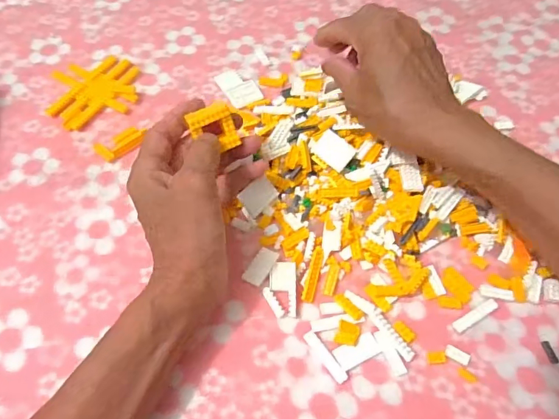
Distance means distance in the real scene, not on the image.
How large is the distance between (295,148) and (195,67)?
6.48 inches

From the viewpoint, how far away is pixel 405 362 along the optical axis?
0.315m

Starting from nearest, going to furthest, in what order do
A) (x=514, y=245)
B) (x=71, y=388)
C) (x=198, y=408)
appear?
(x=71, y=388) < (x=198, y=408) < (x=514, y=245)

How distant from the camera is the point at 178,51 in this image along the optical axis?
1.582ft

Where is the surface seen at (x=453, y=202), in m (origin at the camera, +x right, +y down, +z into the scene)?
(0.146, -0.006, 0.387)

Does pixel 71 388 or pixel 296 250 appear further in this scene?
pixel 296 250

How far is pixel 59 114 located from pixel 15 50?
12.4 cm

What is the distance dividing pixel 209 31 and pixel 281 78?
0.370 ft

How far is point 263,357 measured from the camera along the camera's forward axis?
313 millimetres

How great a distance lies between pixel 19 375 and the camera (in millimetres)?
291

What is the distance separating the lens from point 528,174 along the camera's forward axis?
0.308m

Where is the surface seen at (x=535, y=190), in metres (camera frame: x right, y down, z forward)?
(0.167, -0.013, 0.304)

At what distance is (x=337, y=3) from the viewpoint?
0.540m

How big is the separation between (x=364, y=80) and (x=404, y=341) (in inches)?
7.74

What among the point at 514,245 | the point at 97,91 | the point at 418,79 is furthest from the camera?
the point at 97,91

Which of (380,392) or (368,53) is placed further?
(368,53)

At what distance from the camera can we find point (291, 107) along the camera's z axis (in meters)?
0.432

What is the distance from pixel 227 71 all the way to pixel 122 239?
0.218 meters

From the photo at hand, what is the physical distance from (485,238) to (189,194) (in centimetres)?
24.6

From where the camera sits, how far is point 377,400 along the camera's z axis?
0.992 ft

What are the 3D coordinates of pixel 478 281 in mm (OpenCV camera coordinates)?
(153, 56, 355)

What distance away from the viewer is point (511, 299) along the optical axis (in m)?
0.347

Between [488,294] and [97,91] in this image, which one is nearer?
[488,294]
